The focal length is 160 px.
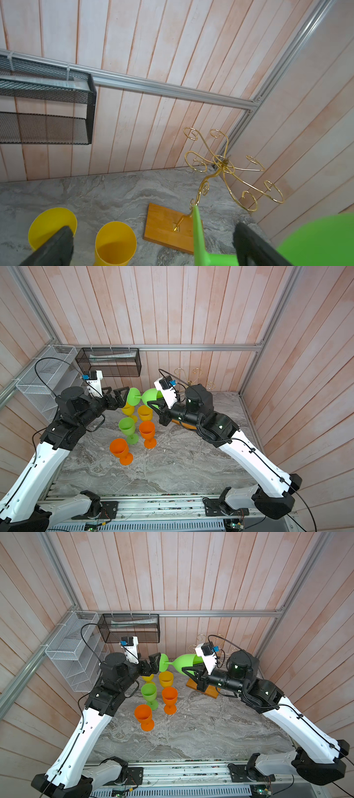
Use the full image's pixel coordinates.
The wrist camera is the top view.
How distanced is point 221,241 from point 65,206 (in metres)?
0.565

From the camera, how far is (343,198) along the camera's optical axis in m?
0.642

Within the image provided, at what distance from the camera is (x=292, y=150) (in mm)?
757

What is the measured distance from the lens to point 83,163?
58.1 cm

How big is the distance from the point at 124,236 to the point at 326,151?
29.22 inches

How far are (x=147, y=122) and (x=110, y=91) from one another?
0.616 feet

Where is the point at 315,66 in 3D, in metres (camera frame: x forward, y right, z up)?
(0.714, 0.510, 0.230)

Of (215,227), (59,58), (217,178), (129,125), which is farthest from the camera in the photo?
(217,178)

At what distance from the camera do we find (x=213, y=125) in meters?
0.841

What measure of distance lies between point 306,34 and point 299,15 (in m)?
0.075

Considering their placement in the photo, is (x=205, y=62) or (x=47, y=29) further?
(x=205, y=62)

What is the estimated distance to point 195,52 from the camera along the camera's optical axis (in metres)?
0.577

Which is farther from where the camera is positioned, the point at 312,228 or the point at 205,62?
the point at 205,62

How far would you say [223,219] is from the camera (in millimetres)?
716

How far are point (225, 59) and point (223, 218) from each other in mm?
592

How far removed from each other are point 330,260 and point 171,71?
53.1 cm

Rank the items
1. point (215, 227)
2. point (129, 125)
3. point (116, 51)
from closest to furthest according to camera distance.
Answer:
1. point (116, 51)
2. point (129, 125)
3. point (215, 227)

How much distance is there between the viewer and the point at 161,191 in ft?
2.248

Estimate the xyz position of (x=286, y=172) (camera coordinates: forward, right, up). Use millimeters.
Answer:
(769, 453, -157)

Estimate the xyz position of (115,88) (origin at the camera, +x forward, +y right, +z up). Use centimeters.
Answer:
(50.1, -19.7, 13.0)

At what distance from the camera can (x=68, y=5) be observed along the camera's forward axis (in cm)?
34.4

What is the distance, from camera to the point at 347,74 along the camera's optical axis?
651 mm
